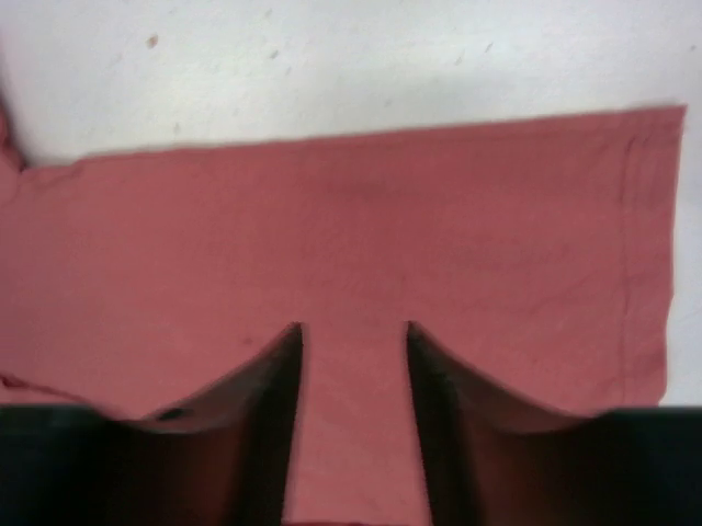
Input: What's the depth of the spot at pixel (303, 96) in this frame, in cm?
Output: roughly 23.1 cm
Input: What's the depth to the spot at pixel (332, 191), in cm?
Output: roughly 24.4 cm
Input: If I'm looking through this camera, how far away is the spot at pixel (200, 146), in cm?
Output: roughly 24.9 cm
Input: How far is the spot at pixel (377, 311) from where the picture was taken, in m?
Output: roughly 0.265 m
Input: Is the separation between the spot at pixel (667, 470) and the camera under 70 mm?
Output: yes
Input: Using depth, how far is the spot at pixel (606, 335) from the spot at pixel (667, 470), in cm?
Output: roughly 25.0 cm
